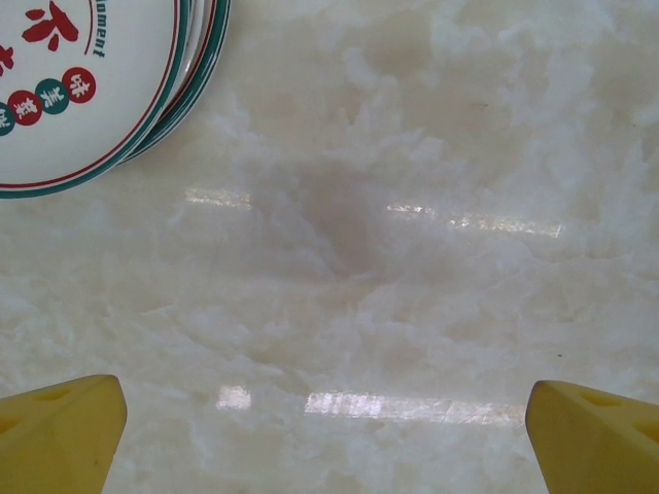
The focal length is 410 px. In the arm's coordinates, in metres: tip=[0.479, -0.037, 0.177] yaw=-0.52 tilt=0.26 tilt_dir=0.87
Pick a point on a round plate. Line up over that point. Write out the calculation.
Round plate: pixel (88, 77)
Where the gripper would land: (313, 255)
Gap right in the image ≈ -0.110 m
Gap up in the image ≈ 0.096 m
Image right, in the arm's axes = (cos(yaw), sin(yaw)) = (cos(-0.52), sin(-0.52)) = (0.868, -0.497)
Image up, in the arm's axes = (-sin(yaw), cos(yaw)) = (0.497, 0.868)
Move = gap right × image right + gap up × image up = -0.110 × (0.868, -0.497) + 0.096 × (0.497, 0.868) = (-0.048, 0.138) m
Goal = tip + move = (0.479, -0.037) + (-0.048, 0.138) = (0.431, 0.101) m
Length of the move = √((-0.048)² + 0.138²) = 0.146 m
Lined up before moving (within 0.02 m)? 0.146 ≥ 0.02, so no
